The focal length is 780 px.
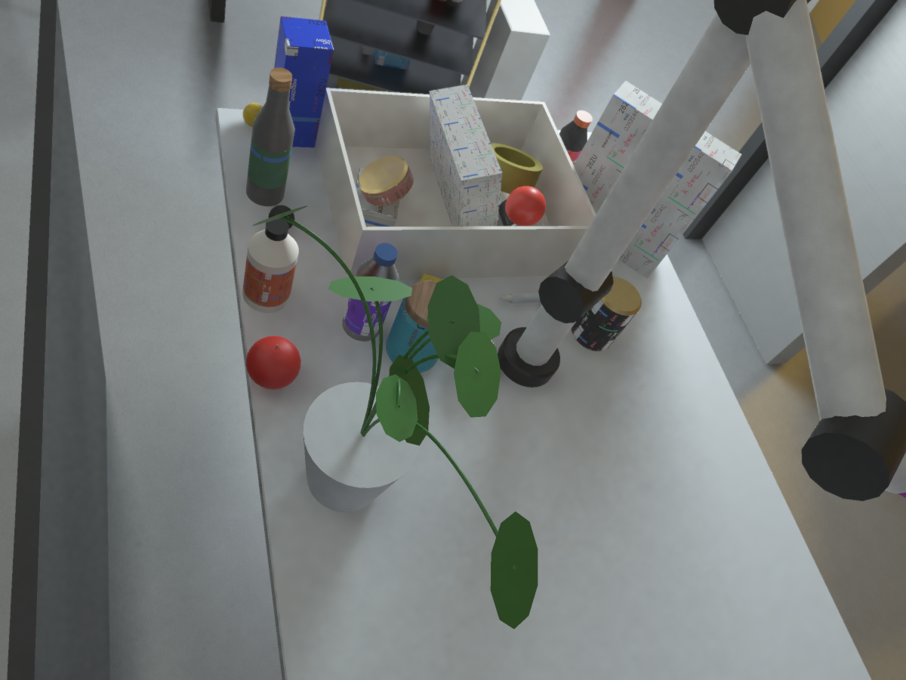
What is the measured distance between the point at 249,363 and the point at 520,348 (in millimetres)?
395

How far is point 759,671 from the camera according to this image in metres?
1.029

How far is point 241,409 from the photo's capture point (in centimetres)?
201.0

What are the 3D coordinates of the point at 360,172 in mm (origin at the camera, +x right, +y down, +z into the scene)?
(-154, -278, 1287)

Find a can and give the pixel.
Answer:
(386, 180)

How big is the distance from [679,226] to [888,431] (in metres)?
0.698

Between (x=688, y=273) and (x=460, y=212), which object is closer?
(x=460, y=212)

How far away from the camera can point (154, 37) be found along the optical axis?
2.700 metres

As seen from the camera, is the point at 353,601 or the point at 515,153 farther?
the point at 515,153

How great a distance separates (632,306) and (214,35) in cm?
223.0

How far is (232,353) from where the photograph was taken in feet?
6.872

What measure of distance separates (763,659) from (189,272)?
69.19 inches

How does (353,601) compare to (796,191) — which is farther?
(353,601)

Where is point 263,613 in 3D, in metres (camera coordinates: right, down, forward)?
(-0.427, 0.616, 1.748)

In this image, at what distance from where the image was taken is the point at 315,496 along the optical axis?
0.979 m

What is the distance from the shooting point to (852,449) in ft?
2.109

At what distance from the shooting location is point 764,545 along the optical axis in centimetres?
114.3

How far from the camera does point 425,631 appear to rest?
931 millimetres
